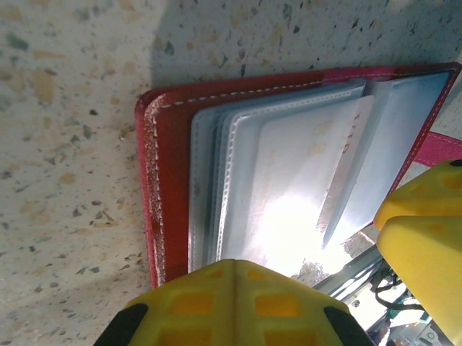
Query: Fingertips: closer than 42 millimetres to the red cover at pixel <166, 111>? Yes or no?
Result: No
